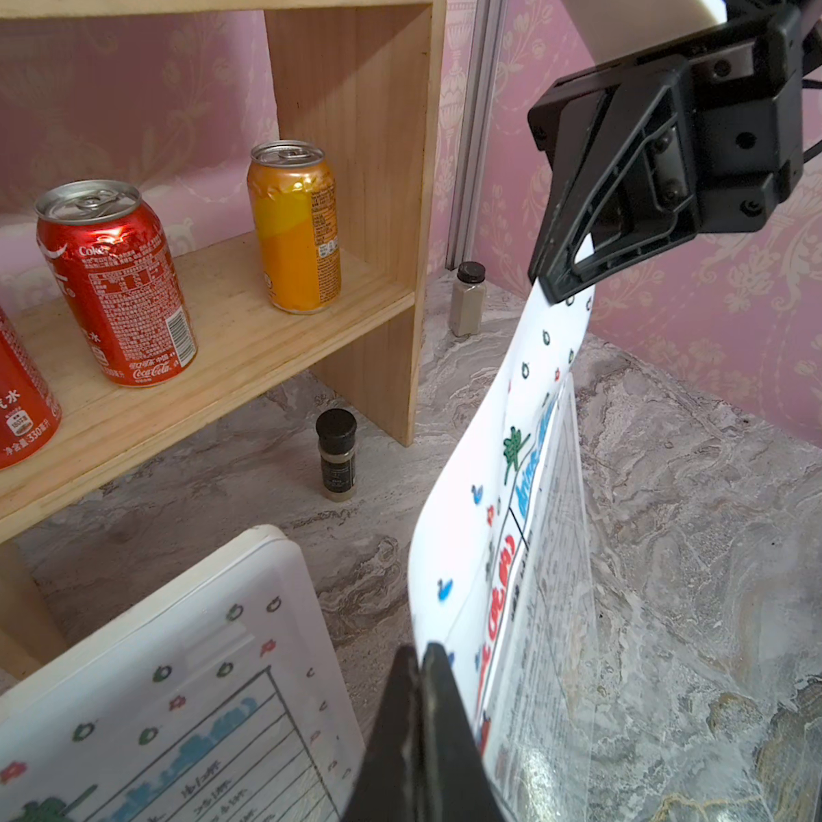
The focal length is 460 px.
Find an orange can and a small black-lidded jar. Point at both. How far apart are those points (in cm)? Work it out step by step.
Orange can: at (291, 181), depth ≈ 32.5 cm
Small black-lidded jar: at (337, 423), depth ≈ 47.0 cm
Offset across the image ≈ 16.6 cm
Depth offset = 47.0 − 32.5 = 14.5 cm
Straight-line distance = √(offset across the image² + depth offset²) = √(16.6² + 14.5²) = 22.0 cm
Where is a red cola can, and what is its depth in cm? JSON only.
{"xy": [103, 246], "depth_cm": 25.7}
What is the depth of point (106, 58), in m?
0.394
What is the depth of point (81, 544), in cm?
47.3
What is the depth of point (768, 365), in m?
0.687
